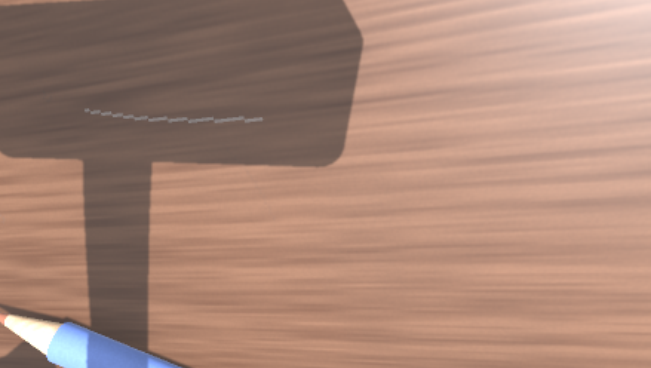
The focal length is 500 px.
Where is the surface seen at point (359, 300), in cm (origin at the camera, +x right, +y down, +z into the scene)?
(0.7, 2.7, 11.3)

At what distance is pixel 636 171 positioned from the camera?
9.4cm

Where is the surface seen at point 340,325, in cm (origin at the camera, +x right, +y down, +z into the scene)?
(0.3, 3.4, 11.7)

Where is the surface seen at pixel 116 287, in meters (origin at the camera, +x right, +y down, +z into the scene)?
(-0.056, 0.027, 0.125)

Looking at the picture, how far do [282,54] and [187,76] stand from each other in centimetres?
2.0

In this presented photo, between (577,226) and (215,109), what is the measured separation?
0.072 meters

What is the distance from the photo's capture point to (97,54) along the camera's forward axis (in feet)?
0.335

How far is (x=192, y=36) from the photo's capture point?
0.320ft

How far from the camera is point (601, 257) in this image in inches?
3.95

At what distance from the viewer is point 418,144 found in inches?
3.86

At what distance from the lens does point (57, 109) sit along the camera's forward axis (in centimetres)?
10.8

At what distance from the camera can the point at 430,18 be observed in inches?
3.54

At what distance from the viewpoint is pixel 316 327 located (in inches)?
4.66

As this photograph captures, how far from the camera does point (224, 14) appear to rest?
0.095m
